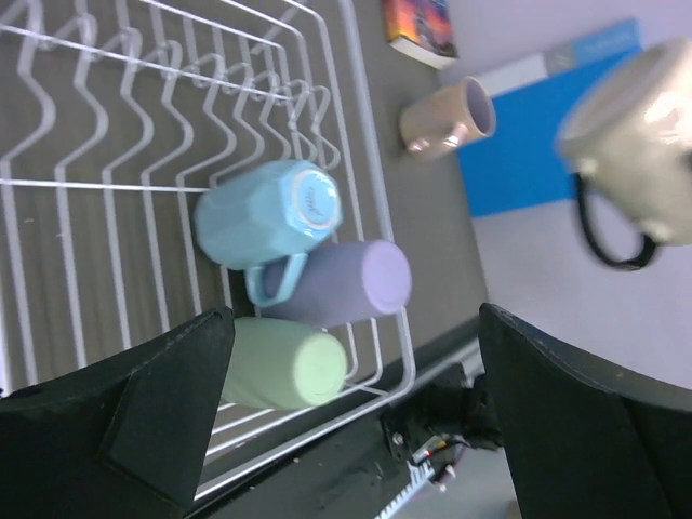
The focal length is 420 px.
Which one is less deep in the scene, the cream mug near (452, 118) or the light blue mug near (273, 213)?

The light blue mug.

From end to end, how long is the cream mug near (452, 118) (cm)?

~13.9 cm.

